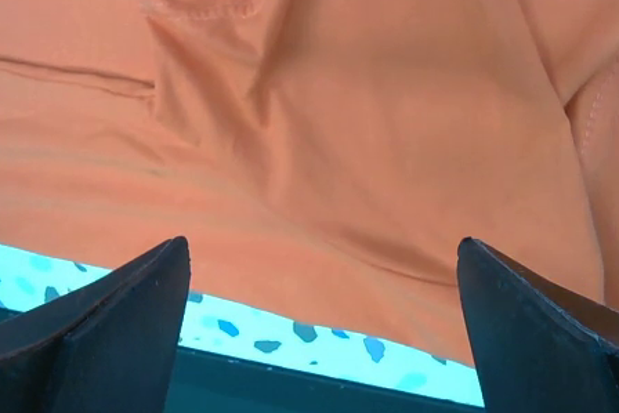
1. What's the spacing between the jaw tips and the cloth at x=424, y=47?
10.4 centimetres away.
